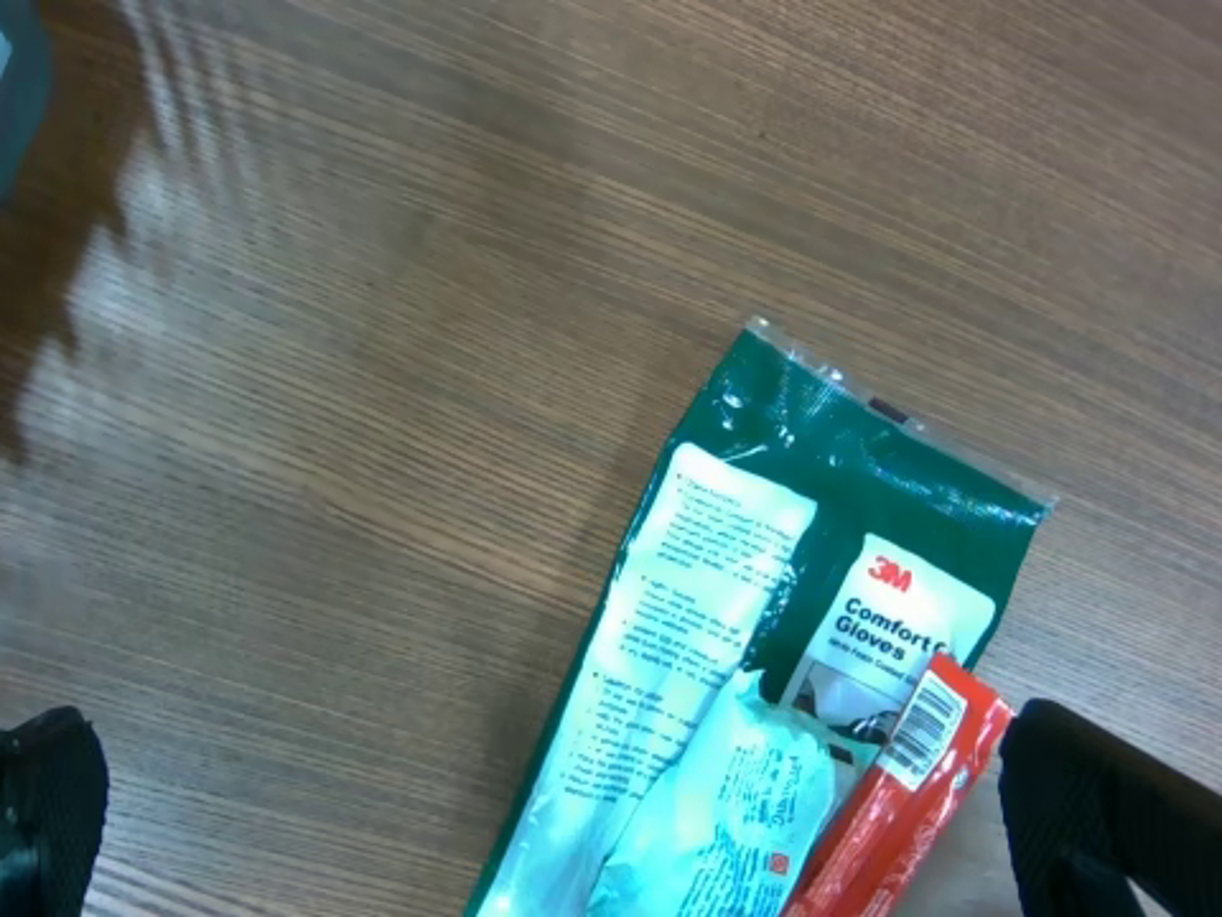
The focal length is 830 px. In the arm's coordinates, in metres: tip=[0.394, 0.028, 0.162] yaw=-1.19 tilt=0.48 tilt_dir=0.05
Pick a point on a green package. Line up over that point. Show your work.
Green package: pixel (821, 551)
Going straight down, the gripper lands at: (481, 563)
Gap right in the picture ≈ 0.110 m
Gap up in the picture ≈ 0.004 m
Picture right, in the arm's axes = (cos(yaw), sin(yaw)) = (cos(-1.19), sin(-1.19)) = (0.372, -0.928)
Picture up, in the arm's axes = (-sin(yaw), cos(yaw)) = (0.928, 0.372)
Move = gap right × picture right + gap up × picture up = 0.110 × (0.372, -0.928) + 0.004 × (0.928, 0.372) = (0.045, -0.101) m
New position = tip + move = (0.394, 0.028) + (0.045, -0.101) = (0.439, -0.073) m
Length of the move = √(0.045² + (-0.101)²) = 0.111 m
Lined up before the move (within 0.02 m)? 0.111 ≥ 0.02, so no
